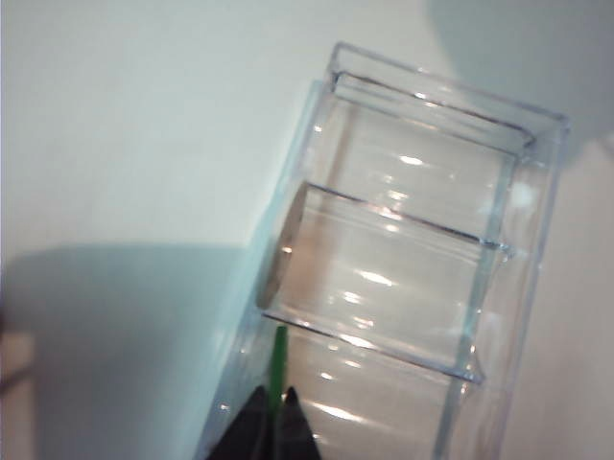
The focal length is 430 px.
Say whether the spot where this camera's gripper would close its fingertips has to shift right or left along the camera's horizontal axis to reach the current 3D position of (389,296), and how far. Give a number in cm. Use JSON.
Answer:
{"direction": "right", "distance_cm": 3.4}

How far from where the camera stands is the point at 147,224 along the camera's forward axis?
0.463 feet

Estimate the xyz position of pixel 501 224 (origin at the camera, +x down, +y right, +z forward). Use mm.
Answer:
(-2, 64, 151)

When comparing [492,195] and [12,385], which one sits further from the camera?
[492,195]

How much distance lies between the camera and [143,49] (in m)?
0.15

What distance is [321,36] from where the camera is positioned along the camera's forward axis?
15.7 centimetres

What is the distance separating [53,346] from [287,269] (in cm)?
7.4

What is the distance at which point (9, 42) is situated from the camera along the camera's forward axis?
0.482 ft

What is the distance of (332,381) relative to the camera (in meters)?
0.14

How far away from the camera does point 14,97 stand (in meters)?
0.14

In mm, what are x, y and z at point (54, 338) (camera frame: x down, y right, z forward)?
(33, -79, 133)

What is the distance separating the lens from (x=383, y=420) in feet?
0.45

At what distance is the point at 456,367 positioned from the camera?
0.14 m

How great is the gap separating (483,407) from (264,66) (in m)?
0.14

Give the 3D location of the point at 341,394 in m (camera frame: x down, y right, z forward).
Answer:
(0.051, 0.008, 0.137)

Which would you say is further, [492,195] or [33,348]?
[492,195]

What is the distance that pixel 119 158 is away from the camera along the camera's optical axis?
0.472 feet

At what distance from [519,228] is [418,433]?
0.08m

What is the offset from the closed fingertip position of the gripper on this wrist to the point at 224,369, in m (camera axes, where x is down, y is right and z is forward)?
(0.005, -0.019, 0.040)

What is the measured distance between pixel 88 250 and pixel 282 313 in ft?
0.21

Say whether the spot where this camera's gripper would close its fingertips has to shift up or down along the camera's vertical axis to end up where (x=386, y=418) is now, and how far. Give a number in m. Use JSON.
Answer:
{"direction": "down", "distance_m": 0.021}

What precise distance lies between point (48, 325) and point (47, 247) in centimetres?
2.4

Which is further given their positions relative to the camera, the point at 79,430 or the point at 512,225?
the point at 512,225

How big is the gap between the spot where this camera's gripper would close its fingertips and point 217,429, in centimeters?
4.7
